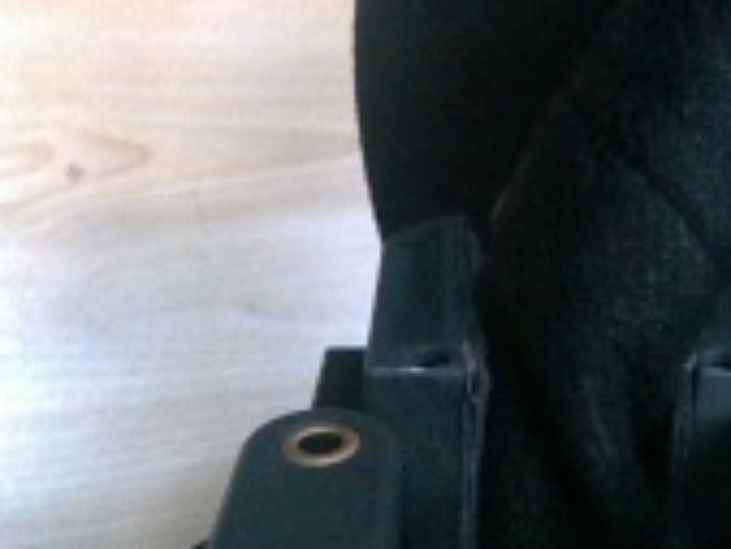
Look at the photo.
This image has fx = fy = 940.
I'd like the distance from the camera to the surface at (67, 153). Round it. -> Somewhere near 26 cm.
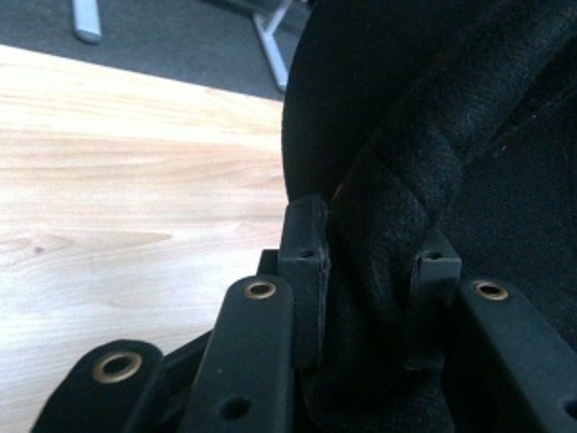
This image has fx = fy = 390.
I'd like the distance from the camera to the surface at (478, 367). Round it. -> Somewhere near 6 cm.
